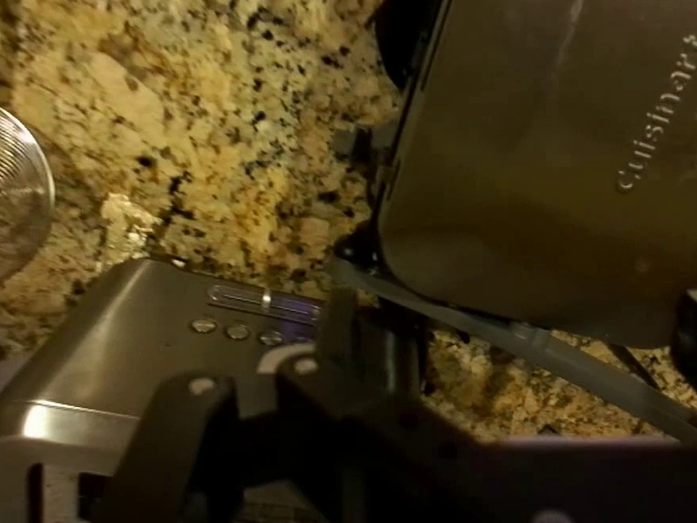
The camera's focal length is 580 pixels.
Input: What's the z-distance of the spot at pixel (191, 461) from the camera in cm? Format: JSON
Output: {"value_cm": 9.0}
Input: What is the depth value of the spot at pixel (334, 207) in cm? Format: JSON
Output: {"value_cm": 47.1}
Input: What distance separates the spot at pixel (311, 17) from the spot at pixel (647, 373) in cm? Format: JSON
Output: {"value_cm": 42.0}
